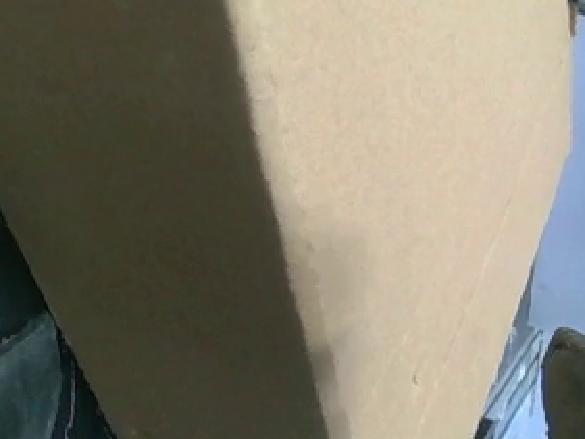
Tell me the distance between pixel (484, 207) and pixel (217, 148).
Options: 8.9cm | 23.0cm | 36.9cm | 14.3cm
14.3cm
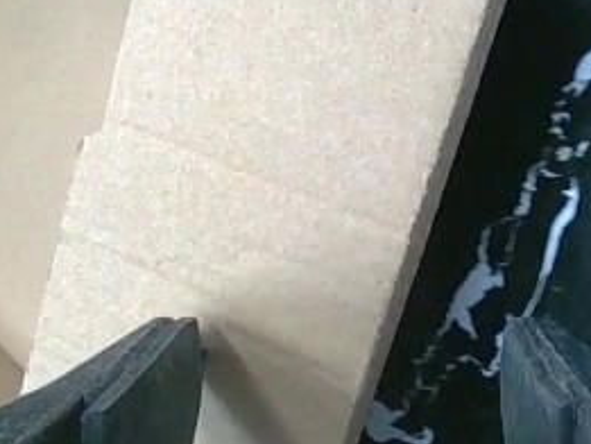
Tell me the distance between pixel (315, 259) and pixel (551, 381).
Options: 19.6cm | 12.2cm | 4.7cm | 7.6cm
4.7cm
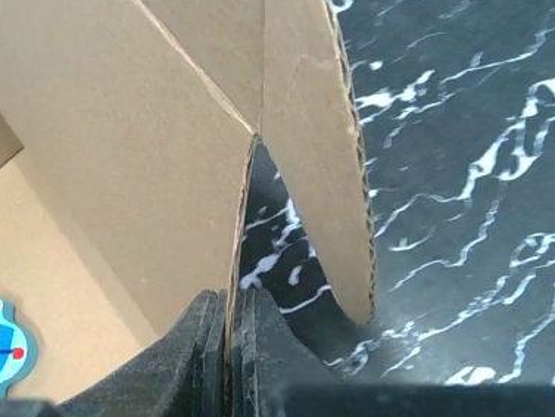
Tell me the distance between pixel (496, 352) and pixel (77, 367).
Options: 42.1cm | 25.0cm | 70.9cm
25.0cm
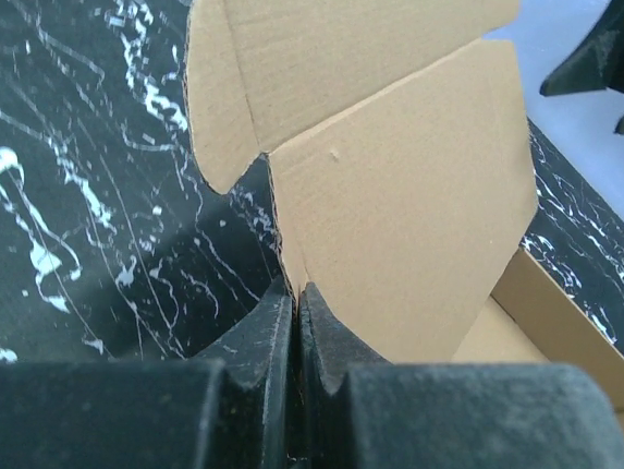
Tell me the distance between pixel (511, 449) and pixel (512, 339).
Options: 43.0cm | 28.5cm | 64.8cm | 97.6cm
43.0cm
